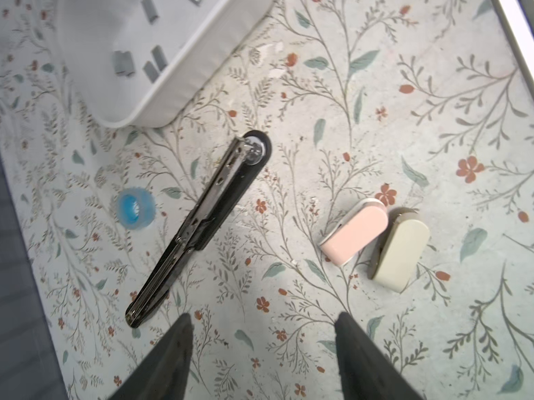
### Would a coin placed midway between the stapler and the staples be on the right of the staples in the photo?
yes

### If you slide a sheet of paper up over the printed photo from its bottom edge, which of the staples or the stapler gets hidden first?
the stapler

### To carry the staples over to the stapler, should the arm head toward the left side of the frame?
no

